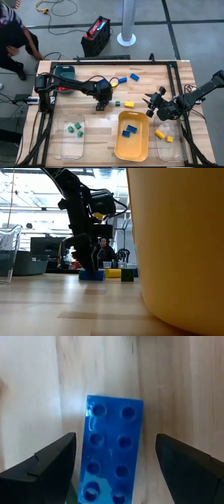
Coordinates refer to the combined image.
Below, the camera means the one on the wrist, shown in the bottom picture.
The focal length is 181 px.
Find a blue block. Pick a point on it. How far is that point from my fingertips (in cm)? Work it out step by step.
Where the fingertips would meet: pixel (117, 441), depth ≈ 11.0 cm
Blue block: pixel (110, 450), depth ≈ 10.0 cm
Forward = object depth − fingertip depth = 10.0 − 11.0 = -1.0 cm
Right of the fingertips ≈ -0.5 cm
Down from the fingertips ≈ 0.3 cm
Straight-line distance = √(forward² + right² + down²) = √((-1.0)² + (-0.5)² + 0.3²) = 1.2 cm
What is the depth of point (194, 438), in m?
0.121
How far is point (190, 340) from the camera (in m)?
0.117
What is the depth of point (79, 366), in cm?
12.2
